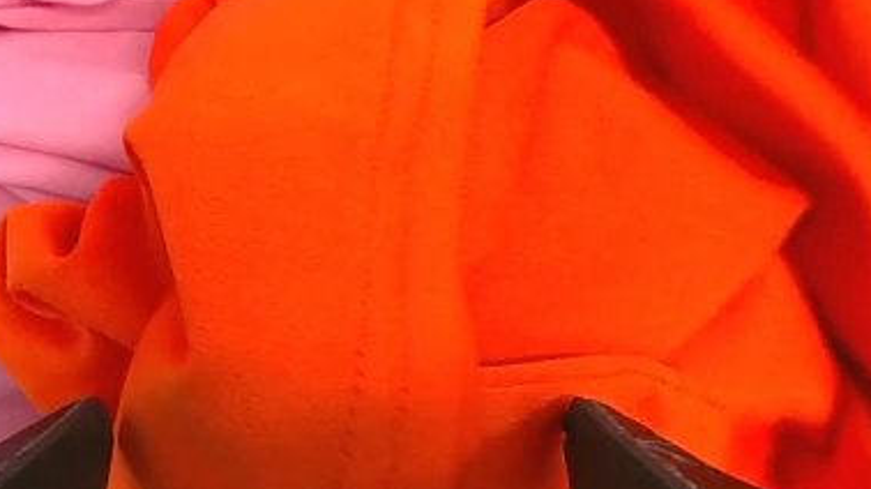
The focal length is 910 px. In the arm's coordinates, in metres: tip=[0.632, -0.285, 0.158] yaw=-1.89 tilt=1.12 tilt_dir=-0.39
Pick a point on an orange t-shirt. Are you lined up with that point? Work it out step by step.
Orange t-shirt: at (397, 291)
Spot straight below the gripper: (334, 420)
Gap right in the image: about 0.009 m
Gap up in the image: about 0.019 m
Image right, in the arm's axes = (cos(yaw), sin(yaw)) = (cos(-1.89), sin(-1.89)) = (-0.314, -0.949)
Image up, in the arm's axes = (-sin(yaw), cos(yaw)) = (0.949, -0.314)
Move = gap right * image right + gap up * image up = 0.009 * (-0.314, -0.949) + 0.019 * (0.949, -0.314) = (0.015, -0.015) m
New position = tip + move = (0.632, -0.285) + (0.015, -0.015) = (0.647, -0.300) m
Length of the move = sqrt(0.015^2 + (-0.015)^2) = 0.021 m
Lined up (within 0.02 m)? 0.021 >= 0.02, so no
